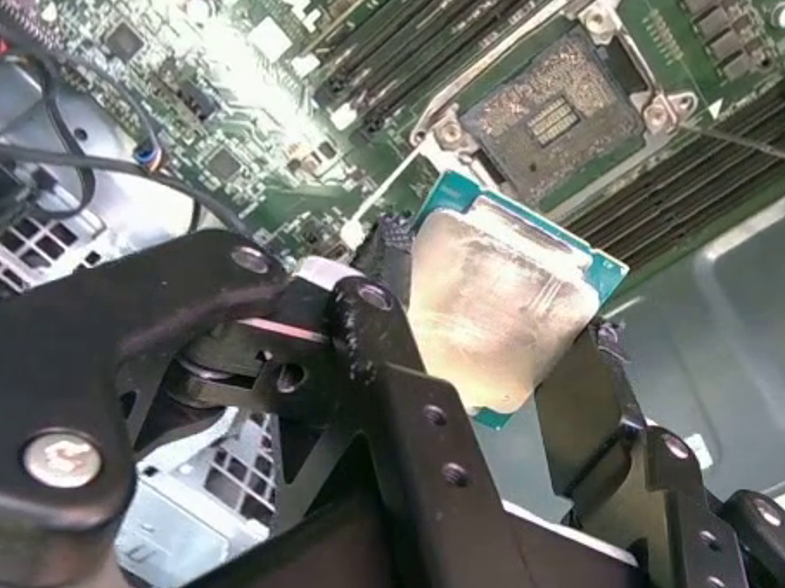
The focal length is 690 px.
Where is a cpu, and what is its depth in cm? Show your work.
Position in the image: (498, 306)
Endpoints: (410, 252), (565, 350)
Size in the image = √((565 − 410)² + (350 − 252)²) = 183 px
Actual size ≈ 4.1 cm
Depth = focal length × actual size ÷ size in the image = 690 × 4.1 ÷ 183 = 15.5 cm
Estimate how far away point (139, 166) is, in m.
0.286
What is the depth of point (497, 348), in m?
0.152
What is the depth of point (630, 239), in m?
0.312
